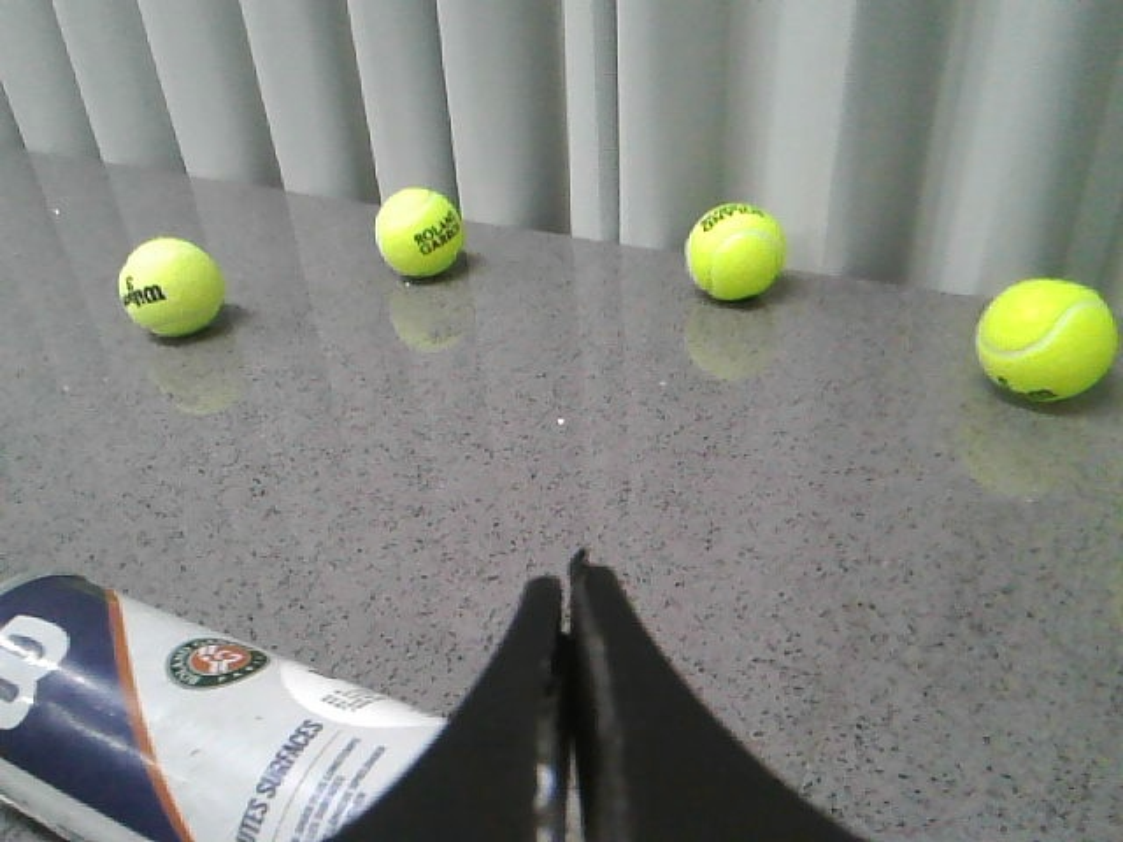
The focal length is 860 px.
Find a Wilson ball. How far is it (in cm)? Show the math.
Pixel: (169, 281)
Edge pixels: (149, 331), (192, 245)
Size in the image = sqrt((192 - 149)^2 + (331 - 245)^2) = 96 px
Physical size: about 6.6 cm
Distance = focal length * physical size / size in the image = 860 * 6.6 / 96 = 59.1 cm
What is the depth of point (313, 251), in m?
0.748
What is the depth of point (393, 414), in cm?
51.8
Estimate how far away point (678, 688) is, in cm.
8.3
